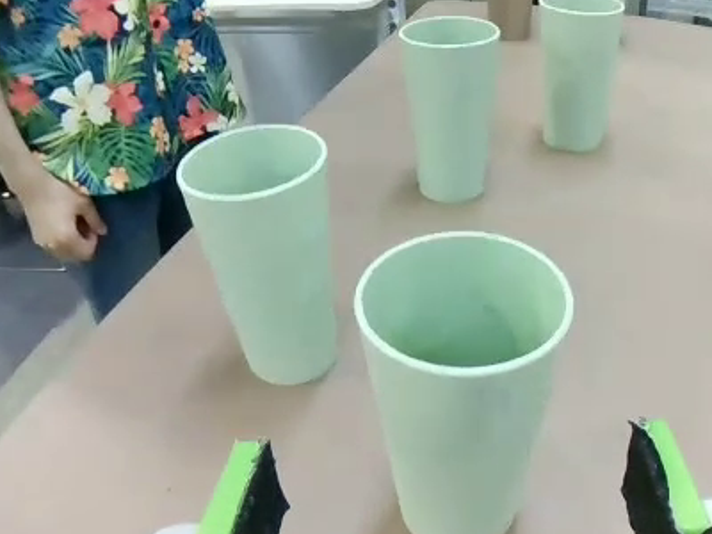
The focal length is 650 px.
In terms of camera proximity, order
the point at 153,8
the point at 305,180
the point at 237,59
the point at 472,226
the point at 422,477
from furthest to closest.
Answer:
the point at 237,59, the point at 153,8, the point at 472,226, the point at 305,180, the point at 422,477

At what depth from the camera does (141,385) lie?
453 mm

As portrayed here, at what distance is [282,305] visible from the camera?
39.2 cm

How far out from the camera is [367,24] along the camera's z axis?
4.530 ft

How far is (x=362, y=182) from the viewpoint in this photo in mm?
650

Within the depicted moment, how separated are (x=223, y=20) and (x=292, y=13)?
7.10 inches

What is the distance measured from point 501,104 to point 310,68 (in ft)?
6.32

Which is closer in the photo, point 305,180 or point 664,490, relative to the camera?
point 664,490

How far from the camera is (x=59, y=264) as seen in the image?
2.19 meters

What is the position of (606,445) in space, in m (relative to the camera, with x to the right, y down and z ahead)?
(0.154, 0.112, 0.371)

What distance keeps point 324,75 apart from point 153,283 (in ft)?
7.47

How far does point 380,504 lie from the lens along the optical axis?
1.177 feet

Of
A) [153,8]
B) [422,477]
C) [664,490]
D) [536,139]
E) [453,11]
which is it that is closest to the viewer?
[664,490]

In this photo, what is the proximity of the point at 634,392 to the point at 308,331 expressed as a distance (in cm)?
22.2

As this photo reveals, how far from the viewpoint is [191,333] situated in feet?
1.62

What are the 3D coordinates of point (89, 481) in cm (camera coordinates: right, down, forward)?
(-17.6, 14.1, 38.6)

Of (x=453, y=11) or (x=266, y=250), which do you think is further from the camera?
(x=453, y=11)

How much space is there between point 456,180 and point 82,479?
1.330 feet

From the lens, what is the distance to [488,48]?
51.4 cm

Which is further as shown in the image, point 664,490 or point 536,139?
point 536,139

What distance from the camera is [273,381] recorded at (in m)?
0.44

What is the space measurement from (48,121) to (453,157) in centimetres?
51.9

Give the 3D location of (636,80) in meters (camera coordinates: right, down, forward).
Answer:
(0.386, -0.257, 0.810)
